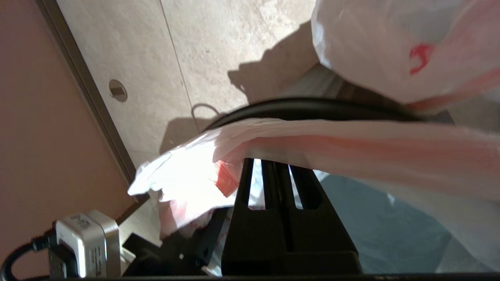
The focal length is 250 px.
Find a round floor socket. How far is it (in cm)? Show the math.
Position in the image: (117, 89)
Opposite edges: (111, 79), (123, 101)
Size in pixels = √((123 − 111)² + (101 − 79)²) = 25 px
Real size ≈ 5.8 cm
Depth = focal length × real size / size in pixels = 250 × 5.8 / 25 = 58.0 cm
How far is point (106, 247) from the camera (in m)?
0.166
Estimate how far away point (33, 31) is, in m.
0.533
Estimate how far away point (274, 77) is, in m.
0.422
